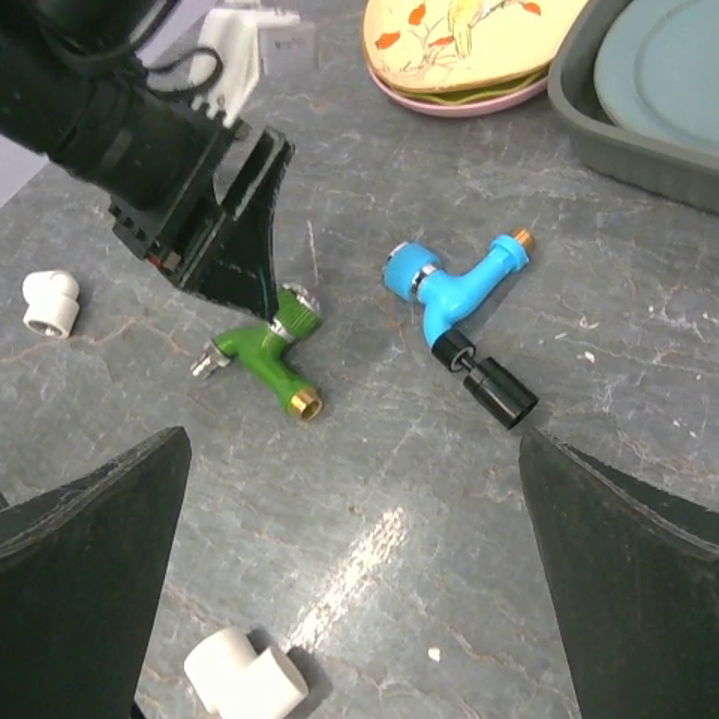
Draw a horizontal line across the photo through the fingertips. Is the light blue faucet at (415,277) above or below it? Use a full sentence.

In the photo, the light blue faucet at (415,277) is above the fingertips.

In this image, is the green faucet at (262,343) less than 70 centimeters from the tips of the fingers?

Yes

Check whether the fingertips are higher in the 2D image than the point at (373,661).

Yes.

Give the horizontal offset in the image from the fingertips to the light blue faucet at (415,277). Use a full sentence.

Measured sideways from the fingers, the position of the light blue faucet at (415,277) is 4.0 centimeters to the right.

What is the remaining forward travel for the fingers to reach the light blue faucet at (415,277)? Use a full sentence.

Looking down the gripper's axis, the fingertips are behind the light blue faucet at (415,277) by 22.1 centimeters.

